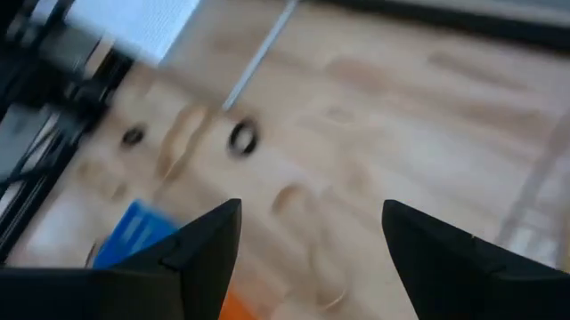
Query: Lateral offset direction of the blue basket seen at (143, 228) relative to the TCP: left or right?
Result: left
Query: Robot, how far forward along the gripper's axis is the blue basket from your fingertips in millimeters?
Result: 272 mm
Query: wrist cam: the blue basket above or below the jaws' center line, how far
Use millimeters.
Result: 188 mm down
